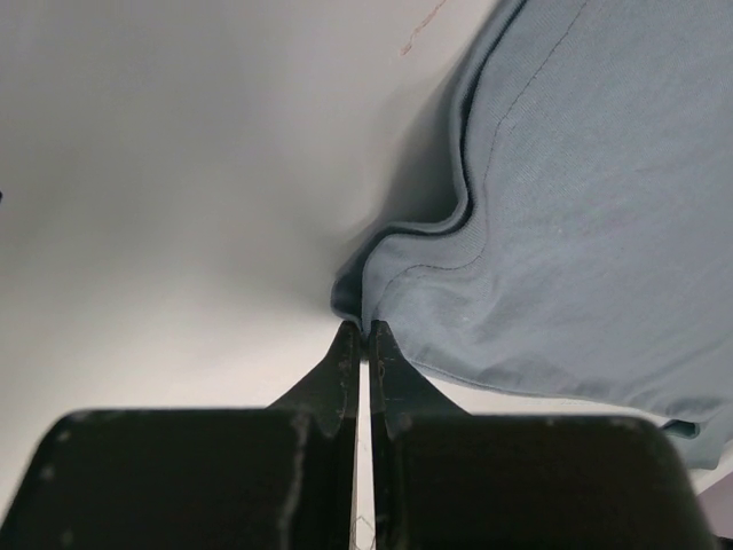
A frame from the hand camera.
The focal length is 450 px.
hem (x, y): [383, 270]
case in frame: no
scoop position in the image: not in view
